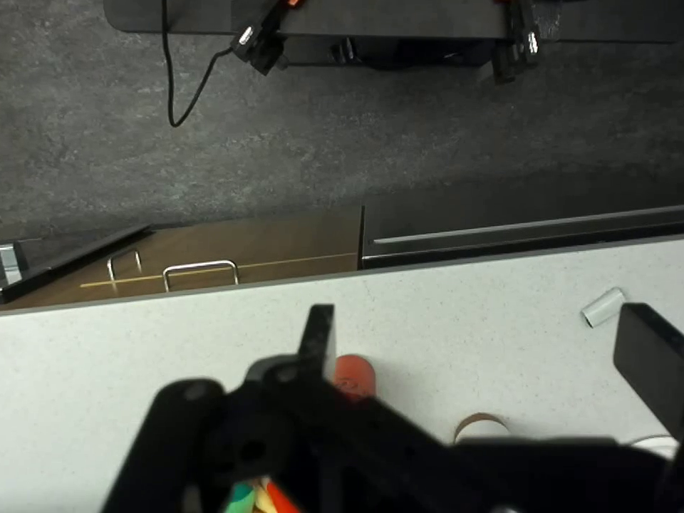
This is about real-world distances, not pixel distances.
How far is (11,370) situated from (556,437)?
69.5 centimetres

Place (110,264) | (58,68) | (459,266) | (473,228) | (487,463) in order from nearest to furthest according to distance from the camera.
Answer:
(487,463) < (459,266) < (473,228) < (110,264) < (58,68)

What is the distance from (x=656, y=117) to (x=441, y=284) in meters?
0.982

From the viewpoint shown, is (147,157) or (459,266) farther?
(147,157)

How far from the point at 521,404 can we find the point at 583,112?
2.885 ft

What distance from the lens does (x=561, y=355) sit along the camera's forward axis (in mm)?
641

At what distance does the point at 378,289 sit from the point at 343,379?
11.3cm

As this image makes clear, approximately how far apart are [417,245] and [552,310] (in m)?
0.197

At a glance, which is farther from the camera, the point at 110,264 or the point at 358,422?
the point at 110,264

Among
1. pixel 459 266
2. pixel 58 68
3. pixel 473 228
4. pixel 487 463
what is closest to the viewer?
pixel 487 463

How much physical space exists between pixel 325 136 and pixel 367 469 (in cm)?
124.4

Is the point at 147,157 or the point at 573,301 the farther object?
the point at 147,157

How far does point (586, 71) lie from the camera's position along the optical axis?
122.9 centimetres

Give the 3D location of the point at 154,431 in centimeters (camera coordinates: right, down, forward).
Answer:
(-3.4, 3.2, 9.8)

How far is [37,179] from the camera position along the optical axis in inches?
52.61

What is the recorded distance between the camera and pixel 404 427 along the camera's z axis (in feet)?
0.299

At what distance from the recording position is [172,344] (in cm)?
65.7

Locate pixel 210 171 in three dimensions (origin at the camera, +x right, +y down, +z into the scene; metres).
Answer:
(-0.323, -0.211, 1.313)

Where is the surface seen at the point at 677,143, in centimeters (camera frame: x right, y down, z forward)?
(83.8, -28.2, 126.3)

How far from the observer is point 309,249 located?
86.9 centimetres

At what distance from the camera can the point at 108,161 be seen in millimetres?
1318

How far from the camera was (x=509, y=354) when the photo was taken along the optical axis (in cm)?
64.5

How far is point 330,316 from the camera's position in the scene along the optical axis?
149 mm
